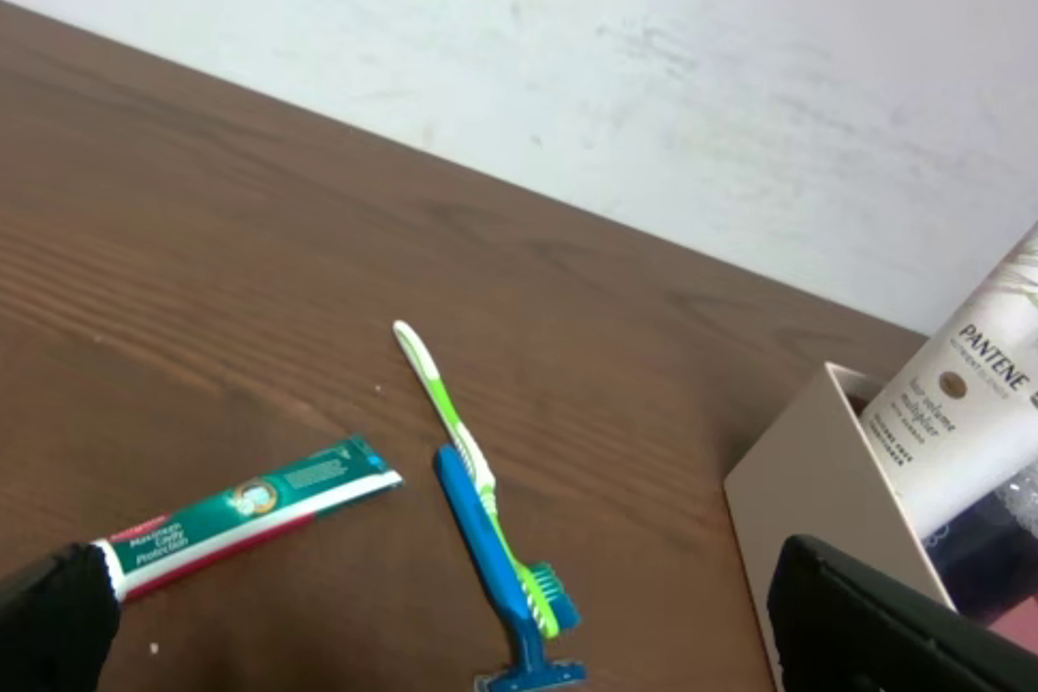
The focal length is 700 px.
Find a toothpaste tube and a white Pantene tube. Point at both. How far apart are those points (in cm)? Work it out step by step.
Toothpaste tube: pixel (195, 535), depth ≈ 24.0 cm
White Pantene tube: pixel (998, 389), depth ≈ 24.9 cm
Difference across the image ≈ 29.2 cm
Depth difference = 24.9 - 24.0 = 0.9 cm
Straight-line distance = √(difference across the image² + depth difference²) = √(29.2² + 0.9²) = 29.2 cm
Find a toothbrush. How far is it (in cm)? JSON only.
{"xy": [545, 596], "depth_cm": 27.4}
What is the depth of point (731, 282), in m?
0.587
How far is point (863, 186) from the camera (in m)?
0.561
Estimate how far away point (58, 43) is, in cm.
54.9
